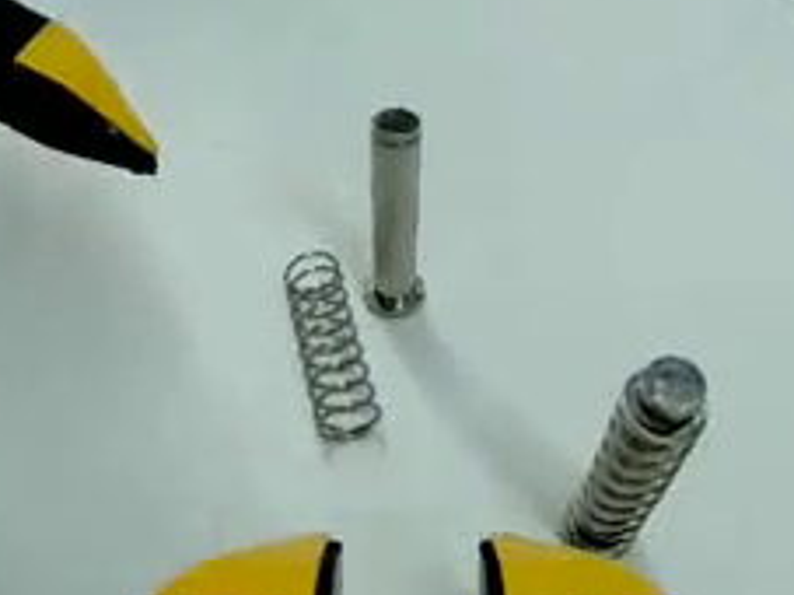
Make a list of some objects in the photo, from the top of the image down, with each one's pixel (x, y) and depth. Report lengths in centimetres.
1. silver metal pin: [393, 288], 19.2 cm
2. metal coil spring: [344, 404], 17.2 cm

